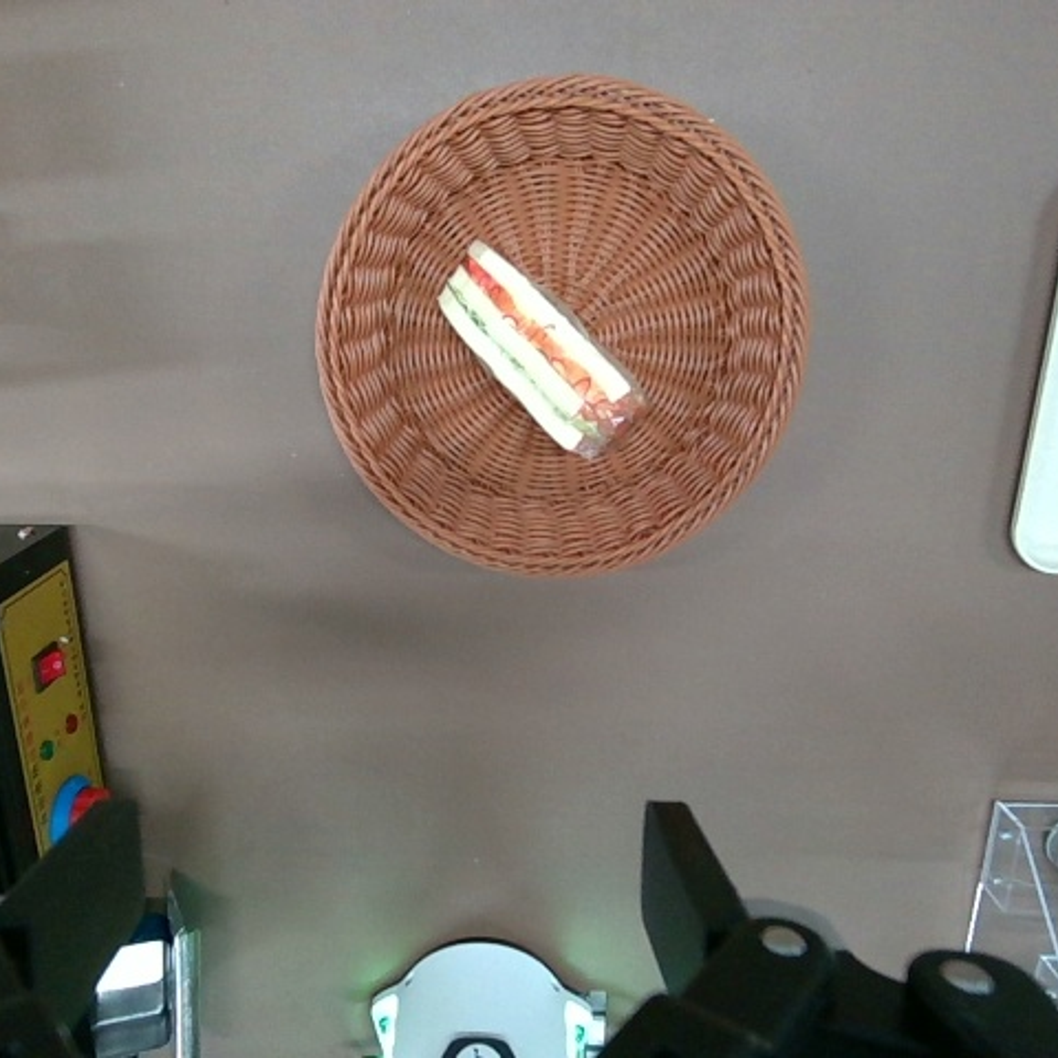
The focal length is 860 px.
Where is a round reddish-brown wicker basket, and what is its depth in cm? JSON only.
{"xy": [611, 192], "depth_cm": 52.2}
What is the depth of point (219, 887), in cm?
71.2
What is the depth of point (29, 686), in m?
0.57
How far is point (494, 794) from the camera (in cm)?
67.1
